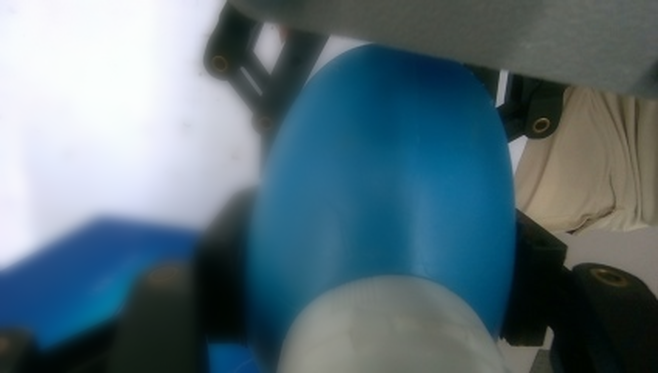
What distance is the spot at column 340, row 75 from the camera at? 76 mm.
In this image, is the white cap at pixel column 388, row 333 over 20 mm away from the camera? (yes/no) Yes.
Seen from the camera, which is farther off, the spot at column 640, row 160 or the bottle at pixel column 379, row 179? The spot at column 640, row 160.
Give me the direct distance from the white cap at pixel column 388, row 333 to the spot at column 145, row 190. 330 mm.
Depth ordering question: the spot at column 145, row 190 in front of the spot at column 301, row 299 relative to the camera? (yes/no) No.
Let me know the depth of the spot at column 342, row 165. 68 mm.
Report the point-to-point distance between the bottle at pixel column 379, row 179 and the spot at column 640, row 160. 456 mm.
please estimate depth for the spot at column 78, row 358 63 mm.
